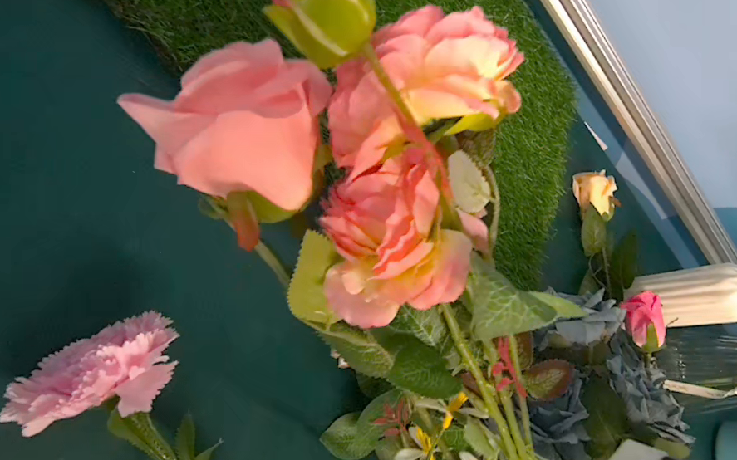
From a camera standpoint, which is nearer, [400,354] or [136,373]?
[400,354]

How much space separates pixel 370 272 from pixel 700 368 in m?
0.566

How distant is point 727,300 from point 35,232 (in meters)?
0.534

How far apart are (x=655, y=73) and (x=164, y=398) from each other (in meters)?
0.529

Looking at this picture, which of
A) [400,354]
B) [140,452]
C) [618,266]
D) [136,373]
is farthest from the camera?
[618,266]

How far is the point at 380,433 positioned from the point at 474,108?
0.853 feet

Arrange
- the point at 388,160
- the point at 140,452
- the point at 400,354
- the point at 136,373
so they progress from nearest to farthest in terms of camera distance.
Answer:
the point at 388,160, the point at 400,354, the point at 136,373, the point at 140,452

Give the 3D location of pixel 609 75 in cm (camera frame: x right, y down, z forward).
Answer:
(25.2, -15.1, 53.8)

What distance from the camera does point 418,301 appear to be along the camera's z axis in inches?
7.07

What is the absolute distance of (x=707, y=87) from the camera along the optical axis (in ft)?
1.747

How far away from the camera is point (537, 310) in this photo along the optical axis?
20.3cm

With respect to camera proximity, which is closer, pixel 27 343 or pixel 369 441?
pixel 27 343

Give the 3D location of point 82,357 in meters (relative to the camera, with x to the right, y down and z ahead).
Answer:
(-0.120, 0.052, 0.289)

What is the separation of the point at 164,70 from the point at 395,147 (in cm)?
23.9

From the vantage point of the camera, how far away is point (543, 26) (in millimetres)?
554

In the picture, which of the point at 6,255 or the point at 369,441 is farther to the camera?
the point at 369,441

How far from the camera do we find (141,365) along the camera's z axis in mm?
297

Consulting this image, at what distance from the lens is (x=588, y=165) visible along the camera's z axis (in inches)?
23.10

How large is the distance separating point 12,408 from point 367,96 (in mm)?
214

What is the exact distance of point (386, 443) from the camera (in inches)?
15.44

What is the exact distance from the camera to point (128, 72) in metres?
0.354

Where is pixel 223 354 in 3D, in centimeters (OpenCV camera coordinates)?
(-7.8, 6.8, 36.0)

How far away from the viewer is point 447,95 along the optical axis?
17.5 centimetres
